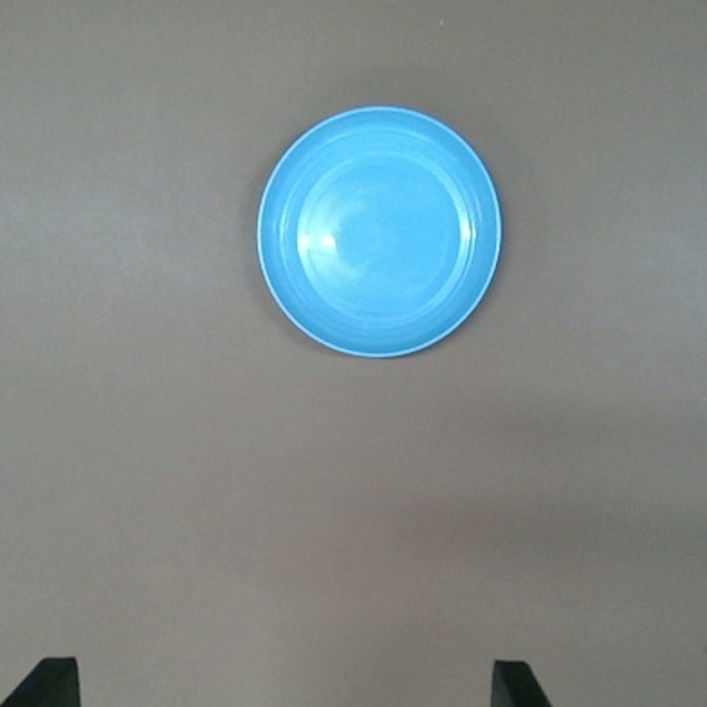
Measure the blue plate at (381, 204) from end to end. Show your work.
Actual size ≈ 19.9 cm
Edges: (379, 107), (379, 356)
Apparent size = 356 - 107 = 249 px
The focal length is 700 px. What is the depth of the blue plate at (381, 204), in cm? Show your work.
Distance = focal length · actual size / apparent size = 700 · 19.9 / 249 = 55.9 cm
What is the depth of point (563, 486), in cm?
62.8
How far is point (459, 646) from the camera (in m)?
0.66
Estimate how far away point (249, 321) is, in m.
0.61
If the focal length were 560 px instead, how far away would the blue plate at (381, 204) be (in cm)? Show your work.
Distance = focal length · actual size / apparent size = 560 · 19.9 / 249 = 44.8 cm
